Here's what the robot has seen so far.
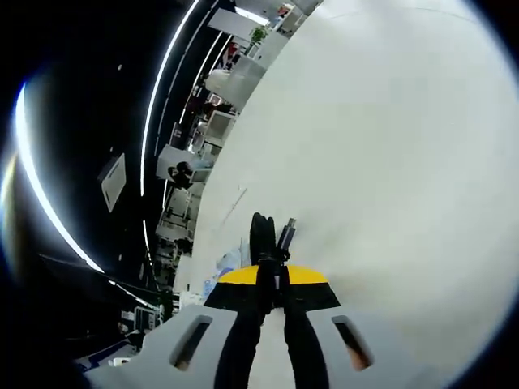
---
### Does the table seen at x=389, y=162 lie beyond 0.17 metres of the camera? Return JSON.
{"answer": false}

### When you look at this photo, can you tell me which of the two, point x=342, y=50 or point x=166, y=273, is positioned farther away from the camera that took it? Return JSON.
{"answer": "point x=166, y=273"}

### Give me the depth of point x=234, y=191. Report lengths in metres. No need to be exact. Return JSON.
{"answer_m": 0.4}

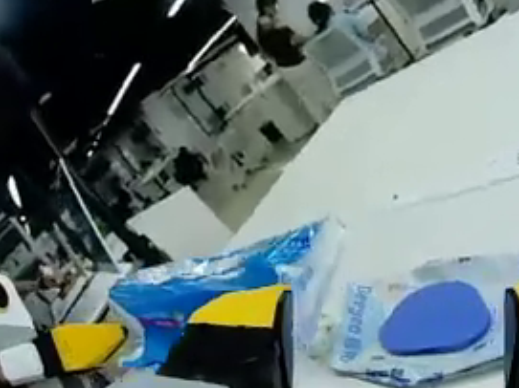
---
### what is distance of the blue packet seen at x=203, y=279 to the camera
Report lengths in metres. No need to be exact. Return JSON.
{"answer_m": 0.2}

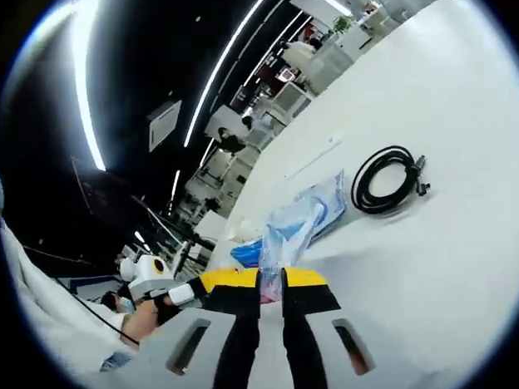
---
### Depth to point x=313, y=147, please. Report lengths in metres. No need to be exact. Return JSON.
{"answer_m": 0.5}

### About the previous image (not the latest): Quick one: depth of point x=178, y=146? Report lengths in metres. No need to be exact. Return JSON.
{"answer_m": 5.5}

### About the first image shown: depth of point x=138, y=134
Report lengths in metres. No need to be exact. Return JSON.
{"answer_m": 3.1}

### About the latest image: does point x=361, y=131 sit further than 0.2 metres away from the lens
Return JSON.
{"answer": true}

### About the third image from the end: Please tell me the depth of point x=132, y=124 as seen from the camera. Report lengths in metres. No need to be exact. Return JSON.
{"answer_m": 2.7}

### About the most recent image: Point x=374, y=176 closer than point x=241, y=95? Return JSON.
{"answer": true}

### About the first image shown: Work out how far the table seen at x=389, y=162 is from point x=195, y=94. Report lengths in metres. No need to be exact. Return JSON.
{"answer_m": 3.6}

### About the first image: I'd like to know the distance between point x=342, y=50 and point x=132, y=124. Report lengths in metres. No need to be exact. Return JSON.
{"answer_m": 4.2}

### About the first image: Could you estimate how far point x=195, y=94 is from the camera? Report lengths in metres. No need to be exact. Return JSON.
{"answer_m": 2.8}

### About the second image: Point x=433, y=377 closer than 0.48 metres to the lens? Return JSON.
{"answer": true}

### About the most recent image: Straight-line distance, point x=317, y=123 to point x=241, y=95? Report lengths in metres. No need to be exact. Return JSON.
{"answer_m": 3.3}

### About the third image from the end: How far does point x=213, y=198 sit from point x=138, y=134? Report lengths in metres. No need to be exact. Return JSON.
{"answer_m": 4.1}

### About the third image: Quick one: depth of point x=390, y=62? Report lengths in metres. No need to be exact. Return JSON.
{"answer_m": 0.3}

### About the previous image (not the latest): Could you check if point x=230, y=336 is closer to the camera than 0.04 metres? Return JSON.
{"answer": false}

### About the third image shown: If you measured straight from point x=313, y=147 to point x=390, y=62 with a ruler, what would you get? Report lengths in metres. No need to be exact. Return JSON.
{"answer_m": 0.4}

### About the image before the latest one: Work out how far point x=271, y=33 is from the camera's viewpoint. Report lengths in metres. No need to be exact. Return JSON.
{"answer_m": 3.7}

